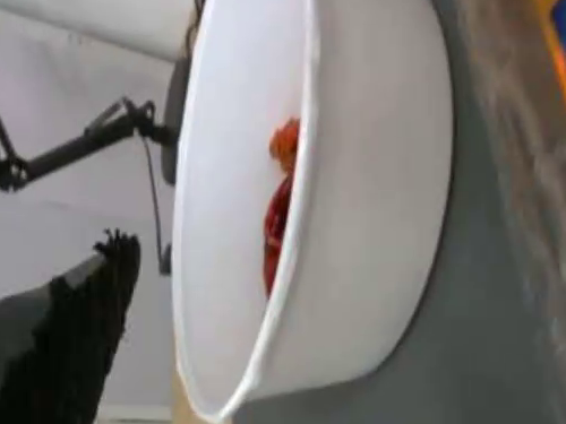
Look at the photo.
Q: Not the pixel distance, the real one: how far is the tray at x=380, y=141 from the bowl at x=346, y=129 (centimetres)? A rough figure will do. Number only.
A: 2
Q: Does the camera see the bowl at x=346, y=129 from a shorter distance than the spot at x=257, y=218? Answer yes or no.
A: Yes
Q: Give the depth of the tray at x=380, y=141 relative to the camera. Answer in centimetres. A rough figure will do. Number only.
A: 24
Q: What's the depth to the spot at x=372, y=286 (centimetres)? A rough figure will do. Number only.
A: 26
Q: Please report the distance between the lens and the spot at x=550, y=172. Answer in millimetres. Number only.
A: 212
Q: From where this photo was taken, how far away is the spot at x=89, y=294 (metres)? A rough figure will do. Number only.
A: 0.11
